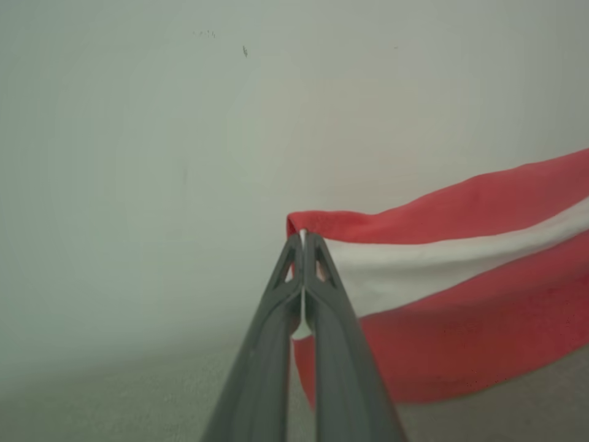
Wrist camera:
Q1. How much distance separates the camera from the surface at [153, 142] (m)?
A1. 0.360

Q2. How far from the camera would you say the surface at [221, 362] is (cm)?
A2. 25.3

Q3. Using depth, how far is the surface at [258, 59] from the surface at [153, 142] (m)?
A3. 0.158

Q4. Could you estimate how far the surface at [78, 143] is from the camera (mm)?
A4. 345

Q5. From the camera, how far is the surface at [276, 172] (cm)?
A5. 40.1

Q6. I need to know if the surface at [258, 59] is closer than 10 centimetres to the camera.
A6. nope

